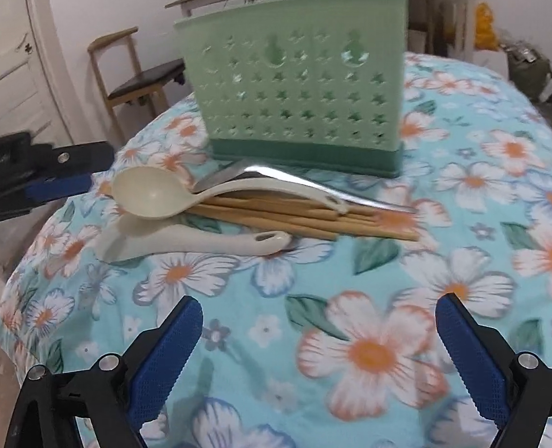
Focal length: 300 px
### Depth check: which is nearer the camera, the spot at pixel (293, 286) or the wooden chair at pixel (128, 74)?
It's the spot at pixel (293, 286).

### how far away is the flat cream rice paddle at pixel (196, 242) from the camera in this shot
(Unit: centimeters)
I'd estimate 19.3 centimeters.

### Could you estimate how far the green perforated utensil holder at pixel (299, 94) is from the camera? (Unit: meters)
0.201 meters, roughly.

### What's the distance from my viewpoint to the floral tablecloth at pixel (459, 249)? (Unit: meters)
Maybe 0.146 meters.

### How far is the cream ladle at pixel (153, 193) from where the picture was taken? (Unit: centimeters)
Estimated at 21.1 centimeters.

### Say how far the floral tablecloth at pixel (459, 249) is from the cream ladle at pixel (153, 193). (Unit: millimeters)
210 millimeters

